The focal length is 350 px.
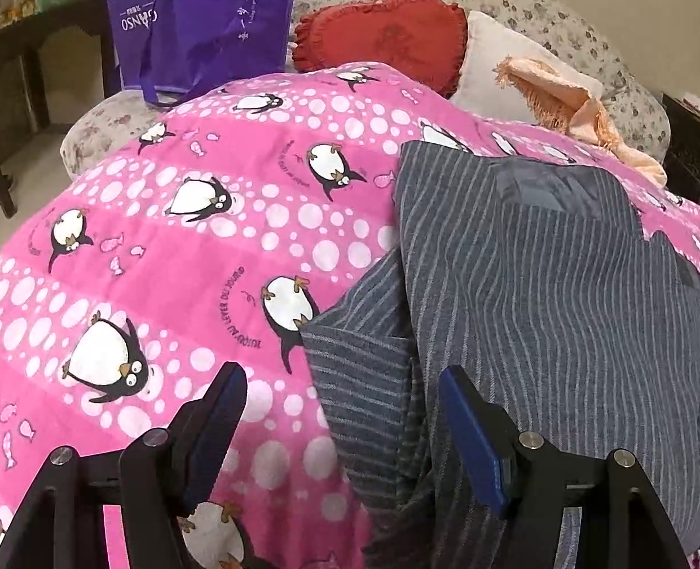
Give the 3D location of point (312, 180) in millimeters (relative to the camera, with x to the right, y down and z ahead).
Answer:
(-30, -85, 275)

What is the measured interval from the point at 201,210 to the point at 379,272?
13.4cm

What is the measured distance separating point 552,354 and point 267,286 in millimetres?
186

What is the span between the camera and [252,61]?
488mm

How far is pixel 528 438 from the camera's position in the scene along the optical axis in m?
0.07

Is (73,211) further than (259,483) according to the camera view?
Yes

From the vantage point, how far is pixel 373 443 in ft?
0.51

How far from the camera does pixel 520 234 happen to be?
251 mm

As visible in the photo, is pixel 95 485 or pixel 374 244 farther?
pixel 374 244

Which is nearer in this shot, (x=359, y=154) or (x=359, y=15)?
(x=359, y=154)

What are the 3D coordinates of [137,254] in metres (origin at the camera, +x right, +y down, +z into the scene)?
(-0.142, -0.021, 0.202)

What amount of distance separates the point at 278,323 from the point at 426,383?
9.5 centimetres

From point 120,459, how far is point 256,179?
0.23 meters

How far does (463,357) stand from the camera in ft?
0.51

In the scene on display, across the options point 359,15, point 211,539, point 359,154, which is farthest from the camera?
point 359,15

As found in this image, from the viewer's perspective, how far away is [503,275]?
8.87 inches

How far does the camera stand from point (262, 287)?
21.0 centimetres

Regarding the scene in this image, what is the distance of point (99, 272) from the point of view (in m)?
0.19

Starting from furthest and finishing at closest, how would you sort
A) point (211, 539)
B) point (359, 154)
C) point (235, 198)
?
point (359, 154) > point (235, 198) > point (211, 539)

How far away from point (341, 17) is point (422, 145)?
2.131 feet

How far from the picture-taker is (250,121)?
0.29 m

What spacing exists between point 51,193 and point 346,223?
5.286 ft

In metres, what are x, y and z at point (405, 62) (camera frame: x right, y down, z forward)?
(0.131, -0.506, 0.673)
